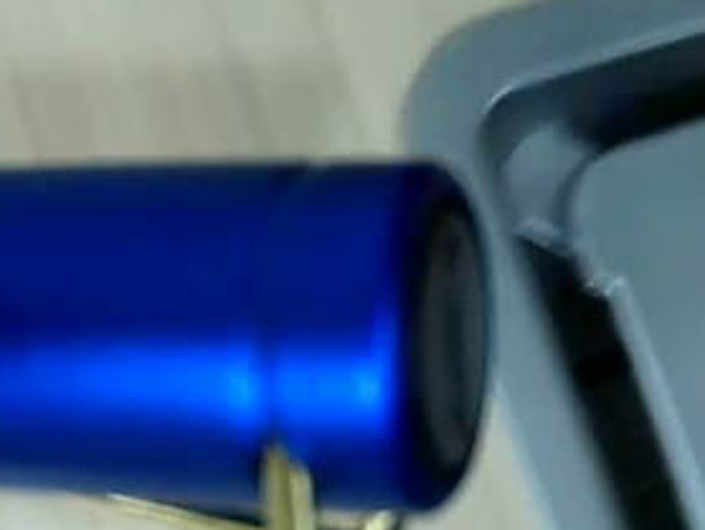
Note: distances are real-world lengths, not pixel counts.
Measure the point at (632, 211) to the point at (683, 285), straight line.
0.4 inches.
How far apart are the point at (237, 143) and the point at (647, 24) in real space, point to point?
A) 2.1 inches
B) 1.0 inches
A)
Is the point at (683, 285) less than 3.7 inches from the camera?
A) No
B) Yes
A)
